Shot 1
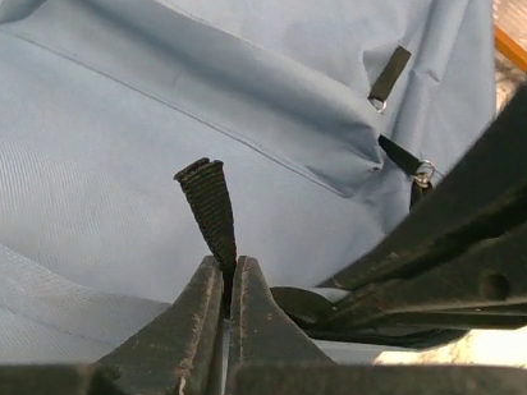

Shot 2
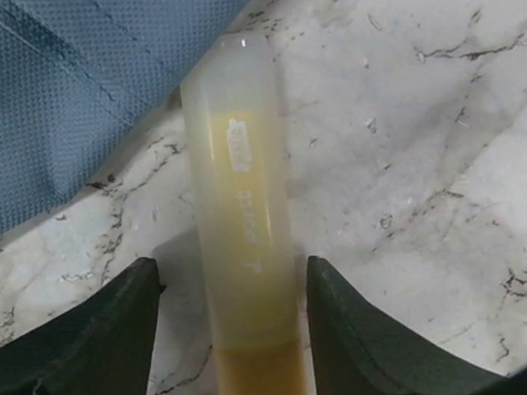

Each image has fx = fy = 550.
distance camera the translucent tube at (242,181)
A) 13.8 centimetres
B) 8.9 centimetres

A)

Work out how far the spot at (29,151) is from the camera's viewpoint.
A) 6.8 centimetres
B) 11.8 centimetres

B)

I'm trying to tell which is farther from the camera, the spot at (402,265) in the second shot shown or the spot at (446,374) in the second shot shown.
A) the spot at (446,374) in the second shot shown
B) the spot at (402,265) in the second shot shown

B)

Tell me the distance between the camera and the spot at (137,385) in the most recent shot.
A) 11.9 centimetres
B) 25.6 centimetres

A)

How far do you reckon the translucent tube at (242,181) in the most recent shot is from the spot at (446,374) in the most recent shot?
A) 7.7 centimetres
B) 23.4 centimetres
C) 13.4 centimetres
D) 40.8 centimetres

A)

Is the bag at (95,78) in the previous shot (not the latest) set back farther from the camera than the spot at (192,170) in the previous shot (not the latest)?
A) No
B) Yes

B)

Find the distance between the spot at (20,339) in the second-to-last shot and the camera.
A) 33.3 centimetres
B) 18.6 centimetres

B)

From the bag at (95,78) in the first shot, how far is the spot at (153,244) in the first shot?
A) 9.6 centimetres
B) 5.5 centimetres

A)

